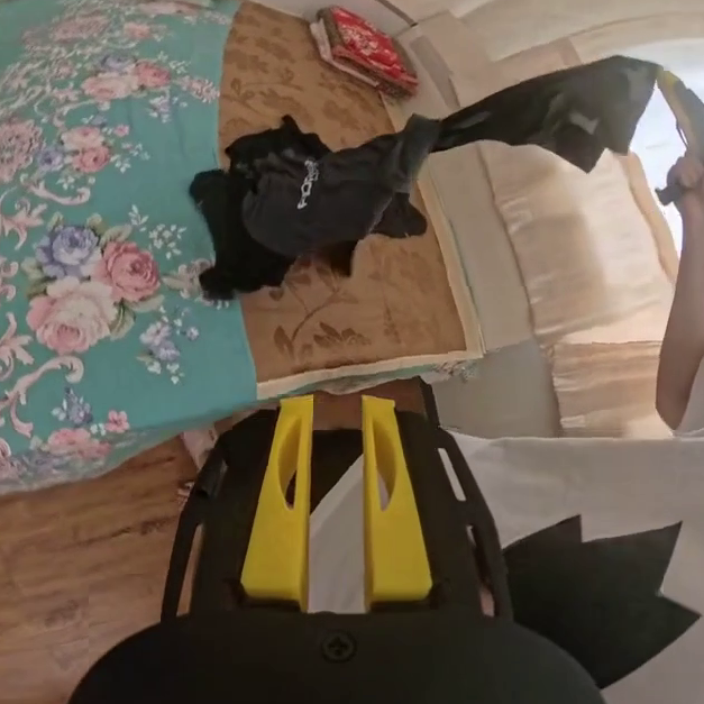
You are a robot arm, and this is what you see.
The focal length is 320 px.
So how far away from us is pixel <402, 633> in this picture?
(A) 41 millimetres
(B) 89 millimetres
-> A
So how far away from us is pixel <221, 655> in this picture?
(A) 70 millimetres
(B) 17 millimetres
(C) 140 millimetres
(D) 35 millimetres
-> D
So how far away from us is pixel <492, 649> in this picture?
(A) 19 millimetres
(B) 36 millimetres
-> B
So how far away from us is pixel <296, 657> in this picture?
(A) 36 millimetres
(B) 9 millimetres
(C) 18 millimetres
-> A
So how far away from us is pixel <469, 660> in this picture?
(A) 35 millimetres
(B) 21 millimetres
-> A
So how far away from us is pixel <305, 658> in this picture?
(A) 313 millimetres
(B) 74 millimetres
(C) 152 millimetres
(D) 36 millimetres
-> D
